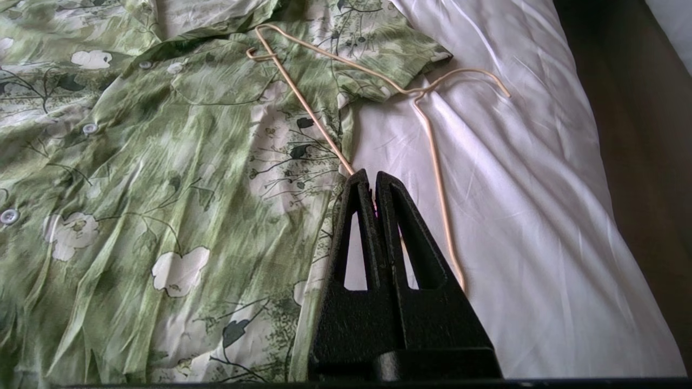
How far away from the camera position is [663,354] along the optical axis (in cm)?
27.4

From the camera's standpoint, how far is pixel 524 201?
0.317 meters

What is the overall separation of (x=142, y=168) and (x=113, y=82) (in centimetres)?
13.3

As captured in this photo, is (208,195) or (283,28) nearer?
(208,195)

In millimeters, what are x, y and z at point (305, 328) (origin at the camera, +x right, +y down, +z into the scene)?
(-31, 97, 254)

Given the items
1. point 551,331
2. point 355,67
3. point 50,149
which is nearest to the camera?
point 551,331

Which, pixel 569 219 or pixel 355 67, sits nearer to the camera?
pixel 569 219

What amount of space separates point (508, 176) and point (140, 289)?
333mm

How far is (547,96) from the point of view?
16.57 inches

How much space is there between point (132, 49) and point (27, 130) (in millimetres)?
159

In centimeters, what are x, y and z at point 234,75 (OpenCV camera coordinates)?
(-13.0, -13.8, 39.9)

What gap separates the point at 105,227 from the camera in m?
0.290

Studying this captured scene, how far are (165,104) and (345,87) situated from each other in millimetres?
196

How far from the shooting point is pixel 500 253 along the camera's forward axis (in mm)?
291

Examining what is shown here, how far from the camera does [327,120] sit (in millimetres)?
372

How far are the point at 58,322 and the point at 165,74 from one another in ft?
0.881

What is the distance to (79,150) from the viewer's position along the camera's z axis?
327 millimetres

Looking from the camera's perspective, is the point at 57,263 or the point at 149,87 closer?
the point at 57,263

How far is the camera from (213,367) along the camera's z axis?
0.245 meters

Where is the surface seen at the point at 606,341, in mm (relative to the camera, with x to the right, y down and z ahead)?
(197, 111, 262)

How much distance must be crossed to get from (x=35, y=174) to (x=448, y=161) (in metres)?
0.381

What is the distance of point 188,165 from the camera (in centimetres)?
33.0

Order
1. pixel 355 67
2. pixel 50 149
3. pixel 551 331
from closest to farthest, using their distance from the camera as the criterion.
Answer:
pixel 551 331 → pixel 50 149 → pixel 355 67
